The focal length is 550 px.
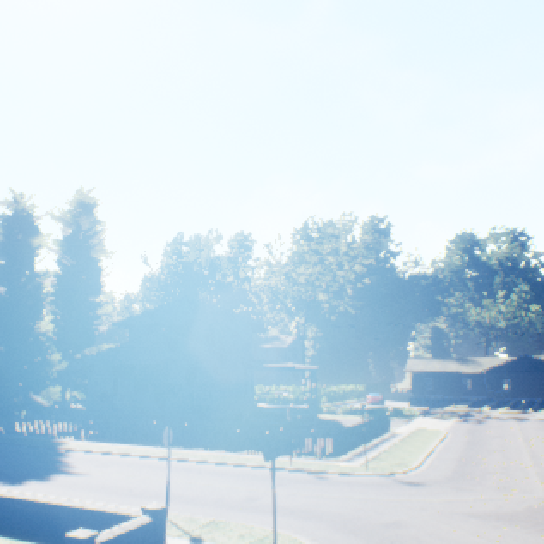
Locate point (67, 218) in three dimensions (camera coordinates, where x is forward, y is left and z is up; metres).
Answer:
(62.52, 24.69, 6.33)

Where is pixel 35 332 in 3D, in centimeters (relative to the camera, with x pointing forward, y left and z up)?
(3409, 1553, -393)

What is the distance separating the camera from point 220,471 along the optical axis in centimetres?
2283

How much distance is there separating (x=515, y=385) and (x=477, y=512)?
71.4m

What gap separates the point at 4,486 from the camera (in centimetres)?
1833

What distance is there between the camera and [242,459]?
25501mm

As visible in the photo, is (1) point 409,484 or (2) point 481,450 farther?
(2) point 481,450

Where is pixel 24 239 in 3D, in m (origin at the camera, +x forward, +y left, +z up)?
(35.74, 17.20, 2.22)

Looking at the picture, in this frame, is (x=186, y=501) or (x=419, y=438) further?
(x=419, y=438)

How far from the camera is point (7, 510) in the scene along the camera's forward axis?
13472mm

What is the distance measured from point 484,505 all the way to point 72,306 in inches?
2005

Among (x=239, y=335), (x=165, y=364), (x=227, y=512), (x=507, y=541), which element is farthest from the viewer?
(x=239, y=335)

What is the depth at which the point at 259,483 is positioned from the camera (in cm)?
2057

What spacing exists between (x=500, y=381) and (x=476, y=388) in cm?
326

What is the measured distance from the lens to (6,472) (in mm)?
20729

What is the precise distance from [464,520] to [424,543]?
9.35ft

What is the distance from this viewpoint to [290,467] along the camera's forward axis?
23.6 meters

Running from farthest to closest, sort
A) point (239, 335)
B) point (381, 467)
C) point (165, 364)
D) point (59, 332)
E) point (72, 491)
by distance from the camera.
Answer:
point (59, 332) → point (239, 335) → point (165, 364) → point (381, 467) → point (72, 491)

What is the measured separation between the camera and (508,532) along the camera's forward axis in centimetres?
1525

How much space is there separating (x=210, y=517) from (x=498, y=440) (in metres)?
27.1

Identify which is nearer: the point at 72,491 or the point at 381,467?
the point at 72,491

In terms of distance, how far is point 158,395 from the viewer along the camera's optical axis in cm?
3541

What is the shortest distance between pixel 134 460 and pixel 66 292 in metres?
40.1
